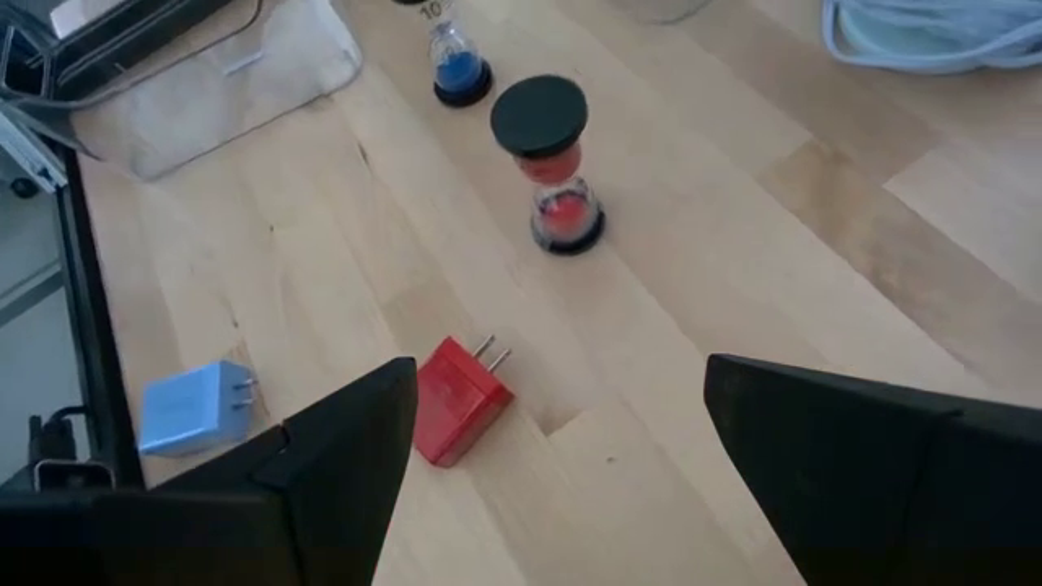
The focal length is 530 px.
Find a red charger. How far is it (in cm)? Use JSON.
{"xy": [464, 397], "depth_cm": 27.8}
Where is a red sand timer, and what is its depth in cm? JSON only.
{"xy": [541, 113], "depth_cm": 24.7}
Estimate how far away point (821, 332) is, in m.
0.274
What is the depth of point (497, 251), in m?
0.341
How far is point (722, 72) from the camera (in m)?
0.353
